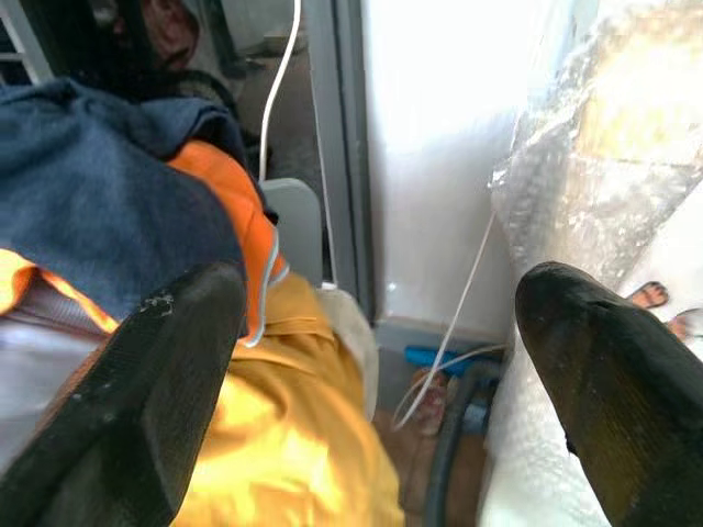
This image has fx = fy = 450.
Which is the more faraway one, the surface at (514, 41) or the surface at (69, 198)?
The surface at (514, 41).
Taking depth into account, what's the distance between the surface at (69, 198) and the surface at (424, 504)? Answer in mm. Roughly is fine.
Around 847mm.
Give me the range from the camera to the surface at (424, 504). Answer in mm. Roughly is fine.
Around 830mm.
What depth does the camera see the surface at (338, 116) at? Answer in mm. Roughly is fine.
Around 781mm.
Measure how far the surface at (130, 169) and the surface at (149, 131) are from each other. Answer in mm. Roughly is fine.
Around 83mm.
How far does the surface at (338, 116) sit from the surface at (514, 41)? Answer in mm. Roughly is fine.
Around 301mm.
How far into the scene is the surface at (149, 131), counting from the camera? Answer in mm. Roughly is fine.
Around 256mm.
